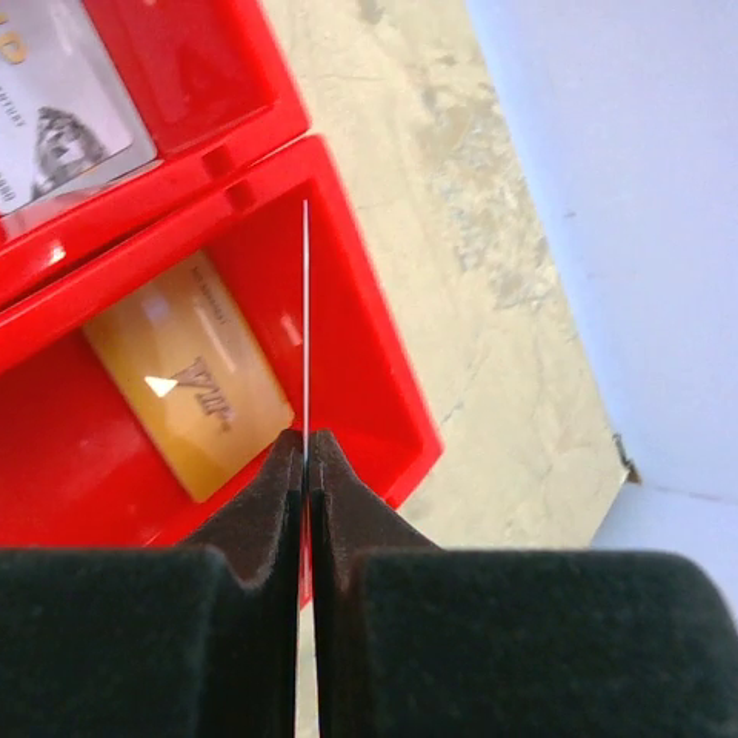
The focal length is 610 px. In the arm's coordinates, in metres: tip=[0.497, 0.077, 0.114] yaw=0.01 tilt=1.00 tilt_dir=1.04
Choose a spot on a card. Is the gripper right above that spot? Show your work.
Card: at (14, 80)
Spot straight below the gripper: (149, 404)
Offset right in the image ≈ -0.042 m
Offset up in the image ≈ 0.104 m
Image right, in the arm's axes = (cos(yaw), sin(yaw)) = (cos(0.01), sin(0.01)) = (1.000, 0.010)
Image up, in the arm's axes = (-sin(yaw), cos(yaw)) = (-0.010, 1.000)
Move = offset right × image right + offset up × image up = -0.042 × (1.000, 0.010) + 0.104 × (-0.010, 1.000) = (-0.043, 0.104) m
Target = tip + move = (0.497, 0.077) + (-0.043, 0.104) = (0.454, 0.181) m
Distance to move = √((-0.043)² + 0.104²) = 0.113 m
Lined up (within 0.02 m)? 0.113 ≥ 0.02, so no
